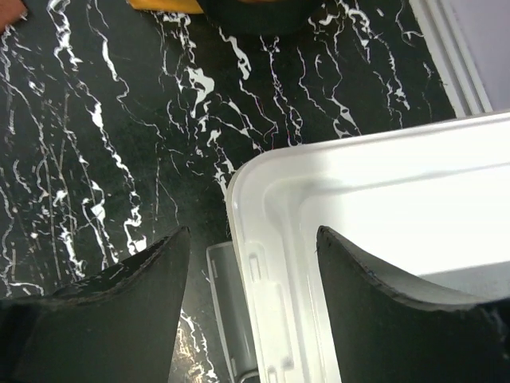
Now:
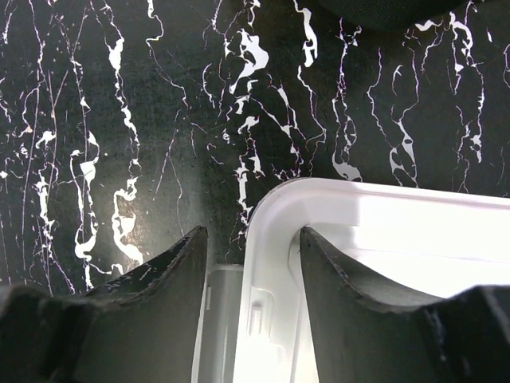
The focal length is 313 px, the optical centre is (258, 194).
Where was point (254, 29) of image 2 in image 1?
[197, 64]
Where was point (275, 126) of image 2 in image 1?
[235, 132]
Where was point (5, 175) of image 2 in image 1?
[35, 235]
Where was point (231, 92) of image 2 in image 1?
[193, 117]
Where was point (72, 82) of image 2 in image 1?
[69, 147]
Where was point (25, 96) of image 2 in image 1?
[37, 169]
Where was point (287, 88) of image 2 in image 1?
[235, 100]
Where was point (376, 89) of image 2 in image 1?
[305, 79]
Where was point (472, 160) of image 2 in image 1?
[402, 109]
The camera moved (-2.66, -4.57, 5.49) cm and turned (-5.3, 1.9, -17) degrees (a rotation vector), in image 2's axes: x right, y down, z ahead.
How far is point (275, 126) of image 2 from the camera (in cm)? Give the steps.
Match in image 1: (235, 132)
Lens distortion: small
With the camera's turn undone = (235, 132) rotated by (5.3, -1.9, 17) degrees = (248, 96)
Disparity in y = 96 - 126 = -30 px
Pixels from centre = 96 - 194 = -98 px
Depth = (focal length × move down - pixels from centre × move ahead) / disparity = (313 × (-4.57) - (-98) × 5.49) / (-30) = (-1430.41 - (-538.02)) / (-30) = -892.39 / (-30) = 29.7 cm
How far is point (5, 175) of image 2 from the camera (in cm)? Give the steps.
Match in image 1: (35, 235)
Lens distortion: small
With the camera's turn undone = (35, 235) rotated by (5.3, -1.9, 17) degrees = (21, 137)
Disparity in y = 137 - 175 = -38 px
Pixels from centre = 137 - 194 = -57 px
Depth = (focal length × move down - pixels from centre × move ahead) / disparity = (313 × (-4.57) - (-57) × 5.49) / (-38) = (-1430.41 - (-312.93)) / (-38) = -1117.48 / (-38) = 29.4 cm
